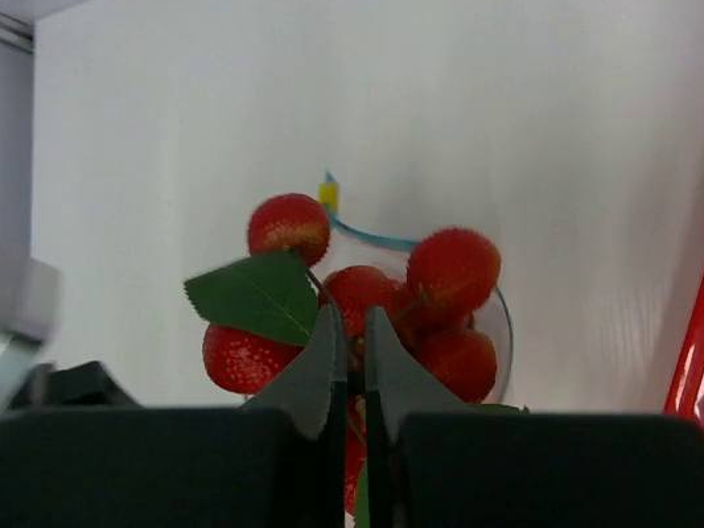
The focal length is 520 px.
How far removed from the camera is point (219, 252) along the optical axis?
54.2 cm

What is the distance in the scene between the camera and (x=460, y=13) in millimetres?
433

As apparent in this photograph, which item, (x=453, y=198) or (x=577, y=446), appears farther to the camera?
(x=453, y=198)

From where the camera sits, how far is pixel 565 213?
392mm

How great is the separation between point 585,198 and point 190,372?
0.420 meters

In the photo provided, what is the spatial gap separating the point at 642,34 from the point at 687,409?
267 millimetres

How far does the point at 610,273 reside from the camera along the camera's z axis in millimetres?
376

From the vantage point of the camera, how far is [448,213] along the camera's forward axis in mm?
433

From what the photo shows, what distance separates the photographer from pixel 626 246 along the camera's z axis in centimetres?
37.2

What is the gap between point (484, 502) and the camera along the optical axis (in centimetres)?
3.0

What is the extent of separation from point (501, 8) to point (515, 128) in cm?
10.3

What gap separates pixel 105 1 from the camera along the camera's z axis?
0.636 m

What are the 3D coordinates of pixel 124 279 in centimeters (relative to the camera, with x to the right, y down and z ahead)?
(-26.4, 1.7, 60.5)

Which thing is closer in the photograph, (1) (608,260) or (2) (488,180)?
(1) (608,260)

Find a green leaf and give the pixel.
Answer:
(259,297)

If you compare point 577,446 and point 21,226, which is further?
point 21,226

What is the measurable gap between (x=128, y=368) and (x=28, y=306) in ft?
1.687

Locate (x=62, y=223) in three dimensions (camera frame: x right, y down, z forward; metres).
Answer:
(-0.367, -0.051, 0.659)
